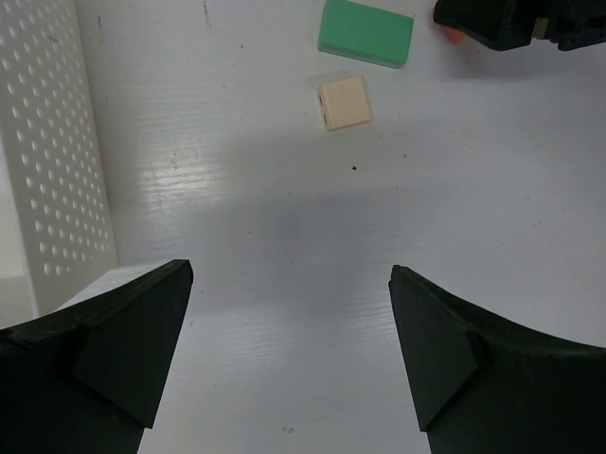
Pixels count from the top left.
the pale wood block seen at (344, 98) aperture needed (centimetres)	3.1
